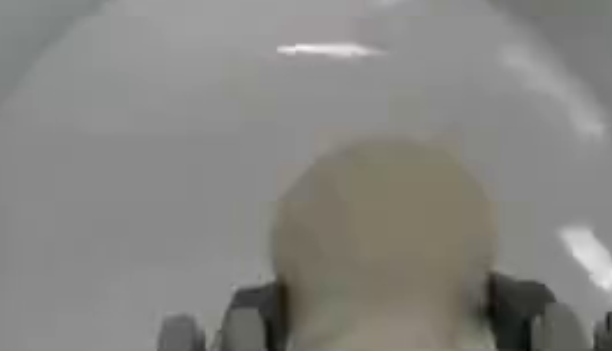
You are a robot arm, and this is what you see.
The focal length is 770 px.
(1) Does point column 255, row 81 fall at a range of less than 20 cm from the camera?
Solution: No.
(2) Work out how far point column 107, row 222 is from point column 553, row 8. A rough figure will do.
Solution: About 23 cm.
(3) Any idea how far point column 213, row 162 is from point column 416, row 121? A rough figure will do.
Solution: About 9 cm.
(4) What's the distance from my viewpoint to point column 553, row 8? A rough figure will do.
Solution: About 37 cm.
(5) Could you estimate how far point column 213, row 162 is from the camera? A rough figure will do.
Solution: About 34 cm.
